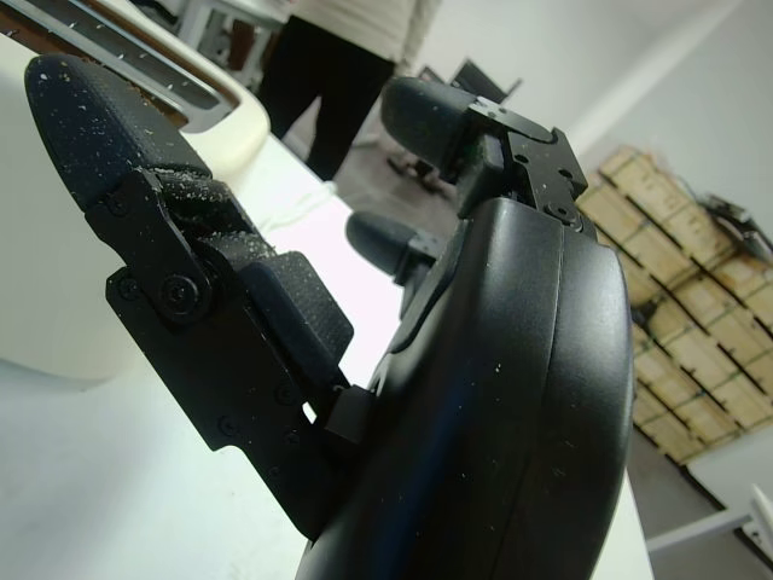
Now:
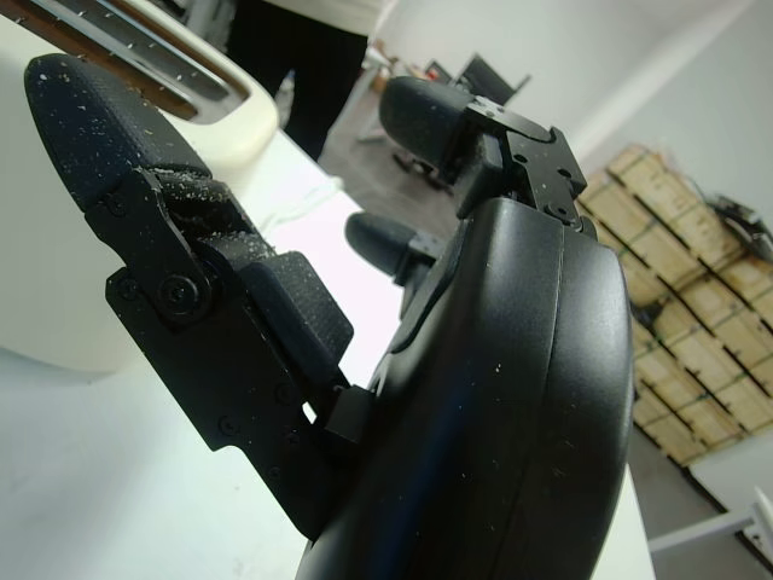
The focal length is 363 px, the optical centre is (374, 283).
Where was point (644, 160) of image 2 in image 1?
[635, 161]
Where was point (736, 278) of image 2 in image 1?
[728, 276]
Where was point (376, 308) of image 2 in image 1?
[377, 309]
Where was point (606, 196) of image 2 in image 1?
[598, 197]
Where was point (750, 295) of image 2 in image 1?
[743, 293]
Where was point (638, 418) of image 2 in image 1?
[635, 418]
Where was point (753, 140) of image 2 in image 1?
[742, 140]
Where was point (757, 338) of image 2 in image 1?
[751, 336]
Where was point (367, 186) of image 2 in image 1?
[361, 190]
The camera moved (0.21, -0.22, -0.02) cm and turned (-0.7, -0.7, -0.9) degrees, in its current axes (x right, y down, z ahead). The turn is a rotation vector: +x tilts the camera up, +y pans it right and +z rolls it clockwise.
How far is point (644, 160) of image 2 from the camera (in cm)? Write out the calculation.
Same point in image 1: (635, 161)
Lens distortion: small
Without the rotation = (635, 161) rotated by (0.7, 0.7, 0.9) degrees = (645, 159)
Disparity in x = 645 - 644 = 1 px, too small to triangulate
Estimated depth ≈ 260.7 cm
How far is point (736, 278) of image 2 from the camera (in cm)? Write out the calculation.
Same point in image 1: (728, 276)
Lens distortion: too large to triangulate
Estimated depth ≈ 246.9 cm
